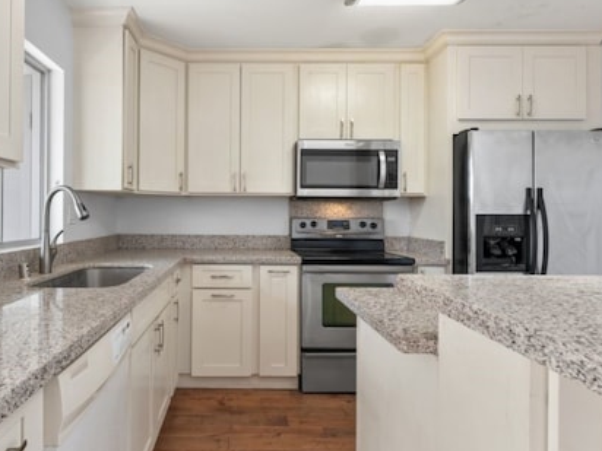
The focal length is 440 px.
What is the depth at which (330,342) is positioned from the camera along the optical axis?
304cm

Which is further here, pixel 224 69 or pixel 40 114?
pixel 224 69

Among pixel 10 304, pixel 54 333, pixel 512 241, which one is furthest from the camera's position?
pixel 512 241

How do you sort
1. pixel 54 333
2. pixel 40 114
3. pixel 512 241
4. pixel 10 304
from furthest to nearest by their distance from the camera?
pixel 512 241 > pixel 40 114 > pixel 10 304 > pixel 54 333

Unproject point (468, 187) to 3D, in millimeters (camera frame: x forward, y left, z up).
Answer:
(2830, -984, 232)

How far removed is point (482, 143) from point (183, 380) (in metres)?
2.43

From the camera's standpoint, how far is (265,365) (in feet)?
9.88

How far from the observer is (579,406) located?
608mm

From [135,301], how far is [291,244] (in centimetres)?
217

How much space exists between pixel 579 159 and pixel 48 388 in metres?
3.02

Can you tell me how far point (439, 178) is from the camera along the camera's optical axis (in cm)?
319

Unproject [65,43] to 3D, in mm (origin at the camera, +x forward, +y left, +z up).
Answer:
(2333, 1352, 1048)

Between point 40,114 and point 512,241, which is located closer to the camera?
point 40,114

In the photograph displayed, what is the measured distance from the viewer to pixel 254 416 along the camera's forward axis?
262 cm

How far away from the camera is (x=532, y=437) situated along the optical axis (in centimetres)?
65

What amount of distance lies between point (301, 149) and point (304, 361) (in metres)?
1.46

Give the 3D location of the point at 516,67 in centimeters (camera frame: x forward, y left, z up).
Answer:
(310, -139, 104)

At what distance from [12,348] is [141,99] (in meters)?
2.32

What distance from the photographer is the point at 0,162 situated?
1202 millimetres

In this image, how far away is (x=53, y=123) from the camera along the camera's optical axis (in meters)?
2.33

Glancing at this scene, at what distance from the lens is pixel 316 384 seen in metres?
3.02

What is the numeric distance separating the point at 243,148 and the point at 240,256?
803 millimetres

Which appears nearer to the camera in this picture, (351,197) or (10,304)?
(10,304)
